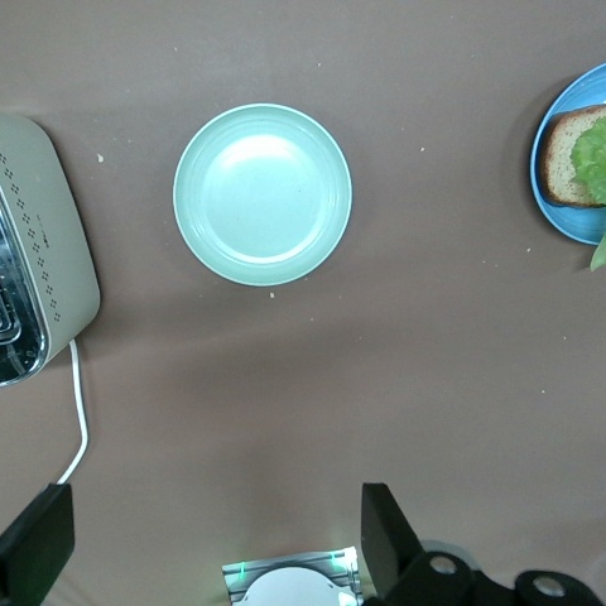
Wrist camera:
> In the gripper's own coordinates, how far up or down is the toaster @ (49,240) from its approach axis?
0.100 metres up.
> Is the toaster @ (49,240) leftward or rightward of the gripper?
Left.
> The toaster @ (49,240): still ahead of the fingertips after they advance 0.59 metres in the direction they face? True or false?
False.
